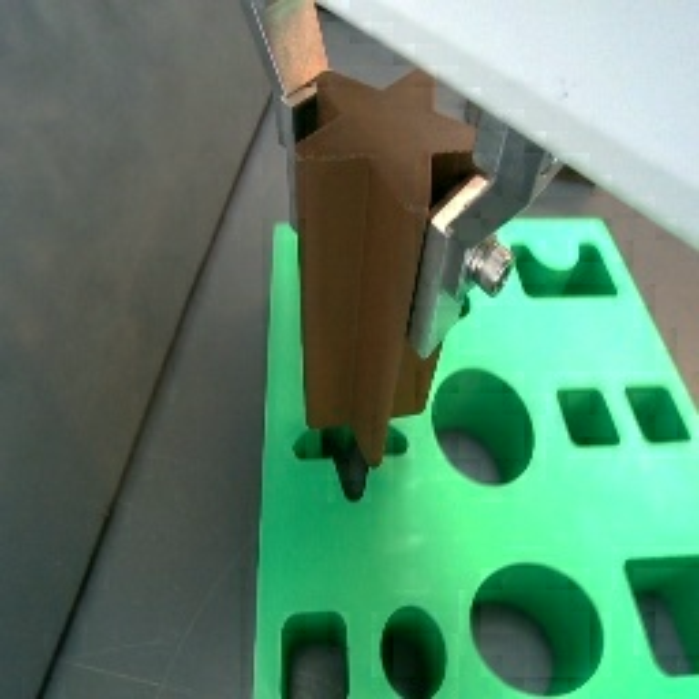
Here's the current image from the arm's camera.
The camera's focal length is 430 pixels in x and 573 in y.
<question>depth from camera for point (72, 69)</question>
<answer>about 27.8 centimeters</answer>
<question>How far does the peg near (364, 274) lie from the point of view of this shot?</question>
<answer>about 15.0 centimeters</answer>
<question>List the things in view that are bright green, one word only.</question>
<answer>Board</answer>
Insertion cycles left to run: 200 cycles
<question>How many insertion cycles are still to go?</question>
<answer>200 cycles</answer>
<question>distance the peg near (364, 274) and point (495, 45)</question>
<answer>about 8.1 centimeters</answer>
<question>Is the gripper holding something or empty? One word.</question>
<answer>Holding</answer>
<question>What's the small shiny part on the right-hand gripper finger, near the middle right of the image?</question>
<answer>a metal screw</answer>
